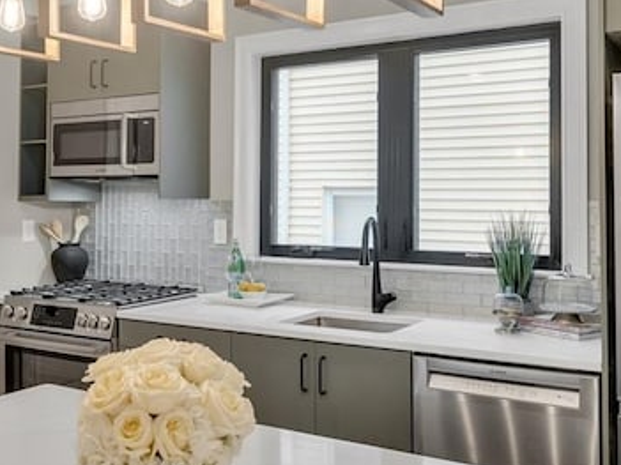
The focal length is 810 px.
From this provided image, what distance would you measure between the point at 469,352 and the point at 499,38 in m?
1.35

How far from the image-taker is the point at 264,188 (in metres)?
3.92

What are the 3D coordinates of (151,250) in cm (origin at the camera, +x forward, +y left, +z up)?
(432, 85, -9)

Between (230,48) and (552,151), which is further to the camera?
(230,48)

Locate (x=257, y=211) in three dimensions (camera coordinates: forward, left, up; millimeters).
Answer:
(3910, 258, 104)

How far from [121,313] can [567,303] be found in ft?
5.99

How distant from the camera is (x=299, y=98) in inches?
153

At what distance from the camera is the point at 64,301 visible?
370 centimetres

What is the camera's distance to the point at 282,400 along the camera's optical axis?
3129 mm

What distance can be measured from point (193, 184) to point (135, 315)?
83cm

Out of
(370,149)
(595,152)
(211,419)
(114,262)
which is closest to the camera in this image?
(211,419)

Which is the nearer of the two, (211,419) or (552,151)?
(211,419)

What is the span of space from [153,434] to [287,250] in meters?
2.77

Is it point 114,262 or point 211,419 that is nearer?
point 211,419

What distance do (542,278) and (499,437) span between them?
770 millimetres

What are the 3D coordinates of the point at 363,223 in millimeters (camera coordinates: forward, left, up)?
(3740, -241, 43)

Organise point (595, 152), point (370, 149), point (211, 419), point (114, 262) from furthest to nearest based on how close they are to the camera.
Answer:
point (114, 262), point (370, 149), point (595, 152), point (211, 419)

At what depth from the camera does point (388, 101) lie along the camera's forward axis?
11.8 ft

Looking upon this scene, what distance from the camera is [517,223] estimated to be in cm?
334

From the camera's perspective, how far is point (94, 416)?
118 centimetres

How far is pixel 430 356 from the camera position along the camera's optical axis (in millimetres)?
2843

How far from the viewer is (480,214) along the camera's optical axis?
3446 mm
